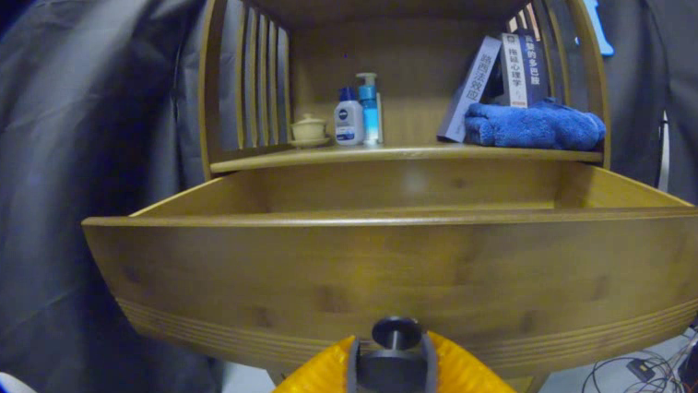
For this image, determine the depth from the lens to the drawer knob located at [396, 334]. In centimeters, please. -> 13.2 cm
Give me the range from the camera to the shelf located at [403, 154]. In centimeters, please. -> 33.5 cm
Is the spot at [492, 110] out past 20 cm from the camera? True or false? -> true
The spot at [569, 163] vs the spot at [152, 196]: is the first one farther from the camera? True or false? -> false
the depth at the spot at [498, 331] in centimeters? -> 13.1 cm
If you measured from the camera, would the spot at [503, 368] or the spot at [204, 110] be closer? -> the spot at [503, 368]
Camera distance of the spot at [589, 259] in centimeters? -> 11.4 cm
